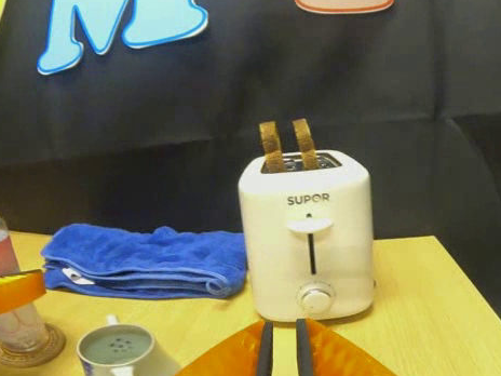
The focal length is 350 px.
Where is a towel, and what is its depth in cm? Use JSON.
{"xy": [103, 262], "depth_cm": 42.9}
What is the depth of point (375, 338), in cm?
27.5
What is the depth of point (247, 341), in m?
0.121
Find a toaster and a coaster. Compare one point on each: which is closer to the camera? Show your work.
Toaster: at (305, 205), depth ≈ 29.0 cm
Coaster: at (16, 359), depth ≈ 21.1 cm
Comparison: 21.1 < 29.0
Closer to the camera: coaster
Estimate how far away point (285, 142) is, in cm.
51.5
